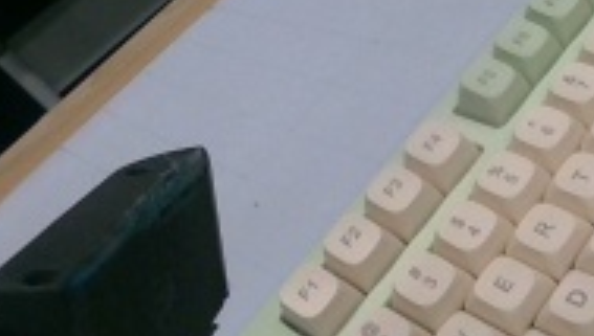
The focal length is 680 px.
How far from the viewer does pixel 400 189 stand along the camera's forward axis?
7.71 inches

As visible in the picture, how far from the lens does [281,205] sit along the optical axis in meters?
0.282

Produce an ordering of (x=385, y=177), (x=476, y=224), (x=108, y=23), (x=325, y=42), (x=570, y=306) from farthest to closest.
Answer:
(x=108, y=23) → (x=325, y=42) → (x=385, y=177) → (x=476, y=224) → (x=570, y=306)

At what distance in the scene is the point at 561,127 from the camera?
185 millimetres

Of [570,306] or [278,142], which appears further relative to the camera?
[278,142]

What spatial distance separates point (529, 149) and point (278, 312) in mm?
86

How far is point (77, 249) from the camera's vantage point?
80 millimetres

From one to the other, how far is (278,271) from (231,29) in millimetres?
196

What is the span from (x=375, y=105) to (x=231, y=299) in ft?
0.335

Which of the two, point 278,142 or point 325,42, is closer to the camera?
point 278,142

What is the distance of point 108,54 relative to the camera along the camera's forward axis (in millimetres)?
1718

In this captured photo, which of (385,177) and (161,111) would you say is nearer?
(385,177)

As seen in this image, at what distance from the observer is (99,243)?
81 millimetres

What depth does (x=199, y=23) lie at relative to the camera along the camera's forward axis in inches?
17.25

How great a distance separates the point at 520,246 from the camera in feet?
0.553

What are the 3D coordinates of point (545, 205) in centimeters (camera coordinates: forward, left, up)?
(17.1, -6.5, -1.0)

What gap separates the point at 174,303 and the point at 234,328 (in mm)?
162

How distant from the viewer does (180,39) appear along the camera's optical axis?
0.435 m

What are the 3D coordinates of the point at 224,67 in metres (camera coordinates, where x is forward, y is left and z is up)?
(0.386, 0.036, 0.053)

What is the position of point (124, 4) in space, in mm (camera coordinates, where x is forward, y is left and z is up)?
(1716, 382, 369)

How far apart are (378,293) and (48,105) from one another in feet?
5.204

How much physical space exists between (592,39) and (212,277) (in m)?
0.151

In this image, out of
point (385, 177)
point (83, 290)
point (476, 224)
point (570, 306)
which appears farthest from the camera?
point (385, 177)
